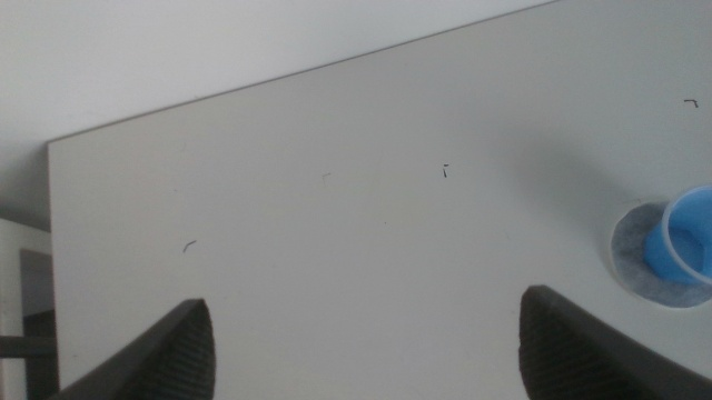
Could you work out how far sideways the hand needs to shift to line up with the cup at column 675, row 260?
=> right by 220 mm
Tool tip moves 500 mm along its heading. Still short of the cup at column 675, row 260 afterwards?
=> no
